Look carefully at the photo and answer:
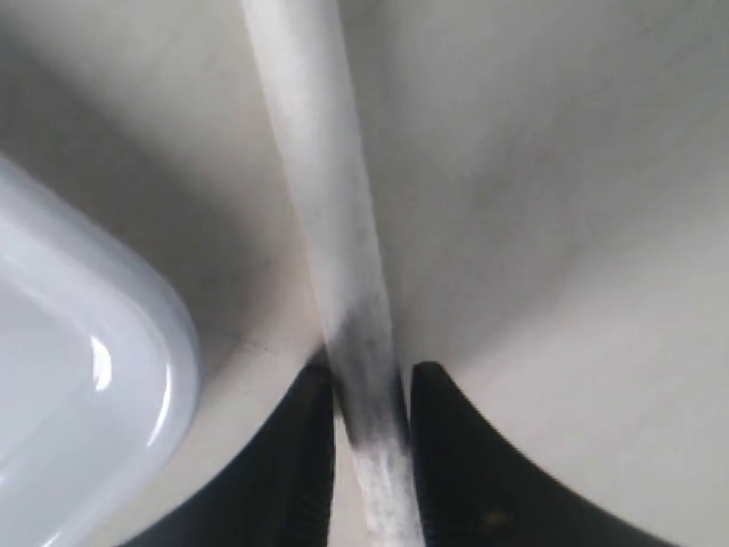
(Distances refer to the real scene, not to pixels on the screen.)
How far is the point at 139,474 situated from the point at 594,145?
0.11 m

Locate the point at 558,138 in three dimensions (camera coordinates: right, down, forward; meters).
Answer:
(0.040, -0.023, 0.115)

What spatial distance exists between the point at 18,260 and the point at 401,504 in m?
0.09

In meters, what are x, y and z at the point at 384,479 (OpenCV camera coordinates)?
(0.005, 0.051, 0.126)

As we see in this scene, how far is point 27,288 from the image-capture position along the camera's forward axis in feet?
0.30

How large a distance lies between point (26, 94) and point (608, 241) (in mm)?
118

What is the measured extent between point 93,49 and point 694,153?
0.404 ft

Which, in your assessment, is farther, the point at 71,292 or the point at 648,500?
the point at 648,500

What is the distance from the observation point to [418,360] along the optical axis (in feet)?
0.42

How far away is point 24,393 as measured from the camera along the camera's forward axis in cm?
10.0

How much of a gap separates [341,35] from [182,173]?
3.4 centimetres

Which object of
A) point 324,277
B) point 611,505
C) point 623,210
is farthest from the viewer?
point 611,505

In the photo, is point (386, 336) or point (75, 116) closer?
point (75, 116)

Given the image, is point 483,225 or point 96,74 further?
point 483,225

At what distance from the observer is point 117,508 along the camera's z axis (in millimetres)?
112

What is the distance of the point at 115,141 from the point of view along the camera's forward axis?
3.48 inches

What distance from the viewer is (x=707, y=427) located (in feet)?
0.59

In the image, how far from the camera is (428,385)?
0.10 m

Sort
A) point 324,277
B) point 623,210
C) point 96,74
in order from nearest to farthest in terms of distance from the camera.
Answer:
1. point 96,74
2. point 324,277
3. point 623,210

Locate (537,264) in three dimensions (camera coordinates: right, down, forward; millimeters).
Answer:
(39, 3, 127)

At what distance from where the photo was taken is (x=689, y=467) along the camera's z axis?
18.5cm

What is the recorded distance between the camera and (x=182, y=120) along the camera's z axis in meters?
0.09

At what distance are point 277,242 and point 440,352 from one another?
49mm
